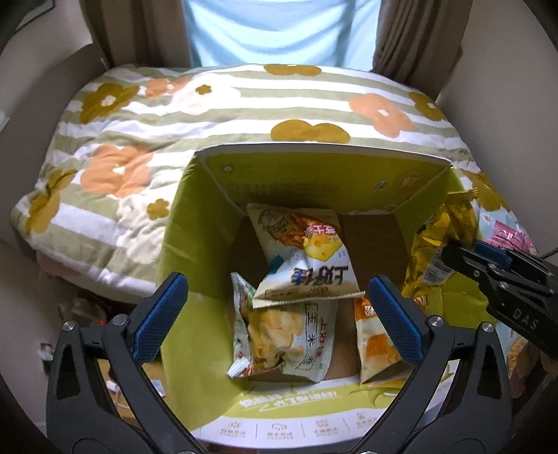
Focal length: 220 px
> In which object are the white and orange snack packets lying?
The packets are lying in the open green box.
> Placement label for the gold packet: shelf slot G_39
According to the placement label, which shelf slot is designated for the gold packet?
Shelf slot G_39
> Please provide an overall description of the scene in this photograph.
A black gripper with blue pads reaches over an open green box containing several snack packets. A gold packet is held up near the right side of the box. Behind it is a bed with striped, floral bedding, in front of a bright window with dark curtains.
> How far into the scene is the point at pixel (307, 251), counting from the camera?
Roughly 0.171 m from the viewpoint.
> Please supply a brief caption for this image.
Gripper above a green box of snack packets
